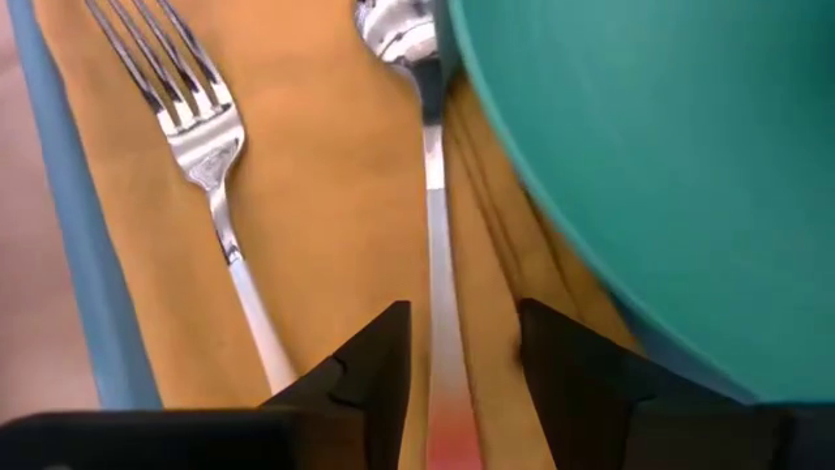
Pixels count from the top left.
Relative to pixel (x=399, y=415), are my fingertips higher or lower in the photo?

Higher.

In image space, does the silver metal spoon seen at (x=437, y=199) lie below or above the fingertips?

Above.

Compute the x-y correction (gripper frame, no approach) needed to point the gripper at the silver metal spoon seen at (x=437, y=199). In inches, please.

Left: 0.2 inches, then up: 1.1 inches.

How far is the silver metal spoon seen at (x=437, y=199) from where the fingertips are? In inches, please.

About 1.2 inches.

